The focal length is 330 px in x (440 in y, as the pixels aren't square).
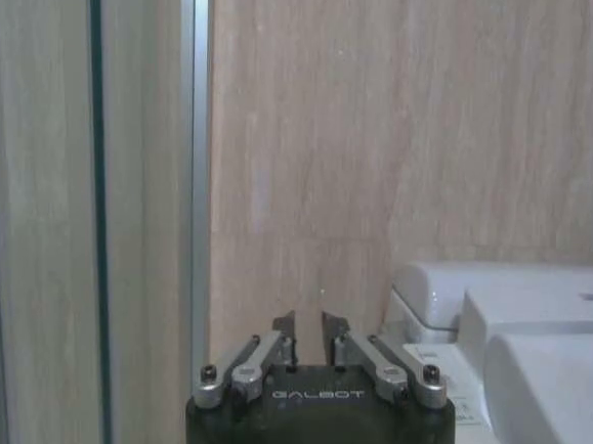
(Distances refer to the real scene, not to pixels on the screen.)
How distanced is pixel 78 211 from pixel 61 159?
76 mm

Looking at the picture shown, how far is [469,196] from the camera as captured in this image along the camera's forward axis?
2.337ft

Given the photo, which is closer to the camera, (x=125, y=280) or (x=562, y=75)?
(x=125, y=280)

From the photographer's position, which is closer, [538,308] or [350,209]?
[538,308]

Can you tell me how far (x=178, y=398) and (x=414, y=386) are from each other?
0.613 metres

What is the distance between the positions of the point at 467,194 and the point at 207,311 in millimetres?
572

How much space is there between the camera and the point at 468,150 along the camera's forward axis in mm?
698

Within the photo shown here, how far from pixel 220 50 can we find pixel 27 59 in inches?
13.01

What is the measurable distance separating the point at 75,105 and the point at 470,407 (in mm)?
714

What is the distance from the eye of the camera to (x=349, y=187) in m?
0.678

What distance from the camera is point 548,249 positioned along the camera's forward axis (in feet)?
2.469

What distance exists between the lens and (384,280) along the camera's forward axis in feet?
2.337

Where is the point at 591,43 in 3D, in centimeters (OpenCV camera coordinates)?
(61.8, -28.1, 69.9)

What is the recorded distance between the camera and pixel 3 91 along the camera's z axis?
23.04 inches

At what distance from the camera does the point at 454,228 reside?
718 millimetres

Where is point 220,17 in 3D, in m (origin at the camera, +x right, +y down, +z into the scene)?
(-0.138, -0.279, 0.611)

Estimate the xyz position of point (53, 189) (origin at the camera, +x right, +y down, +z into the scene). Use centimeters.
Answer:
(-44.0, -4.4, 60.8)

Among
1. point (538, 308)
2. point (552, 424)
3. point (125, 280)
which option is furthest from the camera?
point (125, 280)

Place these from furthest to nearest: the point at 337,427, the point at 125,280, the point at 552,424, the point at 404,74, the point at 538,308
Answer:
1. the point at 404,74
2. the point at 125,280
3. the point at 538,308
4. the point at 552,424
5. the point at 337,427

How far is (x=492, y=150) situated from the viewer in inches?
27.73

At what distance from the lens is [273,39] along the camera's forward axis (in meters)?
0.626

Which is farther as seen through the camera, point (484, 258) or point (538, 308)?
point (484, 258)

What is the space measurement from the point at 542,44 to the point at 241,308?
29.16 inches
